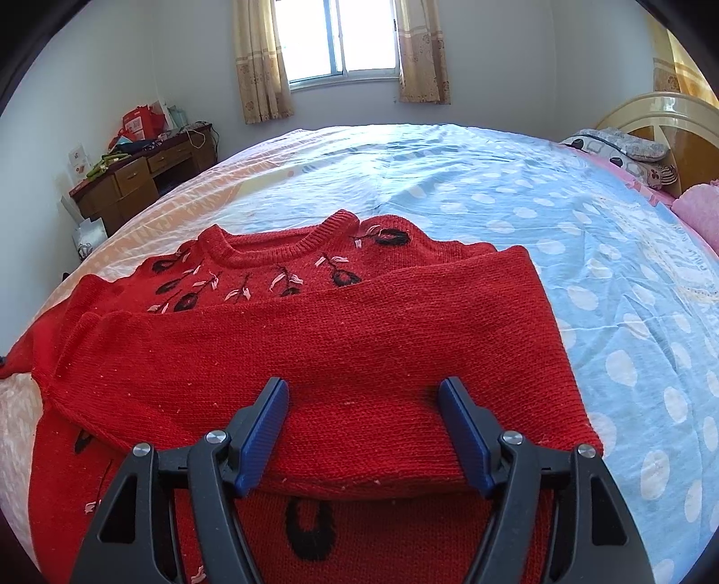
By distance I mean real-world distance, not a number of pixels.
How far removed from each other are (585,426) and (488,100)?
213.7cm

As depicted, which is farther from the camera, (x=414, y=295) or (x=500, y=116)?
(x=500, y=116)

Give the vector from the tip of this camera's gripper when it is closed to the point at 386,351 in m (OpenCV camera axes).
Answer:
(0.010, -0.017, -0.002)

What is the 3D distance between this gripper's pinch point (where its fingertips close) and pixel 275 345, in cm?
5.0

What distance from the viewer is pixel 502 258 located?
16.2 cm

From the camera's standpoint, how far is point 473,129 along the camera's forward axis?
0.924m

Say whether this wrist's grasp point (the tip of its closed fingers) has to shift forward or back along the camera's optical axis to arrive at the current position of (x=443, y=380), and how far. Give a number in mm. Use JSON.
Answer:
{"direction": "back", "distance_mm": 22}

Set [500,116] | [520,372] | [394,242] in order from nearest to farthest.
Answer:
[520,372]
[394,242]
[500,116]

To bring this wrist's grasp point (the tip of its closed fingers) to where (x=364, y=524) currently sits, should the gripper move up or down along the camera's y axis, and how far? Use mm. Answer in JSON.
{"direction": "down", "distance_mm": 42}

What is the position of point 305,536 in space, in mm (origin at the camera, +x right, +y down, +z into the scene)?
(-21, 83, 74)

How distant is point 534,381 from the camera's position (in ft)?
0.329

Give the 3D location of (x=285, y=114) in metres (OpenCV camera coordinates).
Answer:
(-0.557, -1.415, 1.586)

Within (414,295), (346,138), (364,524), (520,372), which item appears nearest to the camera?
(364,524)

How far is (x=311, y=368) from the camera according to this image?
0.416 feet

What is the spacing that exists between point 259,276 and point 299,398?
0.113m

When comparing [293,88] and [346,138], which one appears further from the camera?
[293,88]

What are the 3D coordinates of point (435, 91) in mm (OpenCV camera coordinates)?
(483, -1428, 1352)

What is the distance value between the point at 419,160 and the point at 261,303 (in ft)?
1.331

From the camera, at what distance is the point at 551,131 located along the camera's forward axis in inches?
54.24

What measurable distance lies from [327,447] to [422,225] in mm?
210

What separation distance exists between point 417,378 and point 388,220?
144 mm

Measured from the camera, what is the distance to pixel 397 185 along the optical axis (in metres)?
0.320

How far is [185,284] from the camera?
0.202 m

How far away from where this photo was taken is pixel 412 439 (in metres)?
0.099

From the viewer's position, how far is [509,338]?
118 millimetres

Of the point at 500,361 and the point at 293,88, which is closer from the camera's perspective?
the point at 500,361

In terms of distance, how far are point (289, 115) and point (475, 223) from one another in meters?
2.000
